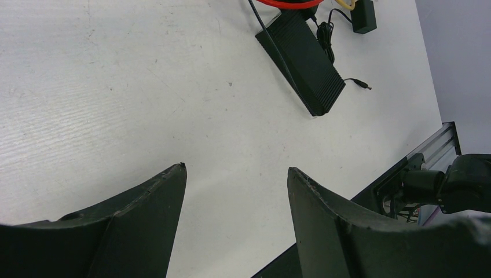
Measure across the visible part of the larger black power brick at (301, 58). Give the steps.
Actual span ≈ 13.6 cm
Opposite edges: (274, 20), (334, 102)
Span in the image = √((334 − 274)² + (102 − 20)²) = 102 px
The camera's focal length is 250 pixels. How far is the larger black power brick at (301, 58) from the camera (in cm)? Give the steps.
Depth = focal length × actual span ÷ span in the image = 250 × 13.6 ÷ 102 = 33.3 cm
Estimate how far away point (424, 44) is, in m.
0.592
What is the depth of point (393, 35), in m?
0.513
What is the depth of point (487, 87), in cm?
56.8
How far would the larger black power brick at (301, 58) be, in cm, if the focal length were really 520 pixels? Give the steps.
Depth = focal length × actual span ÷ span in the image = 520 × 13.6 ÷ 102 = 69.3 cm
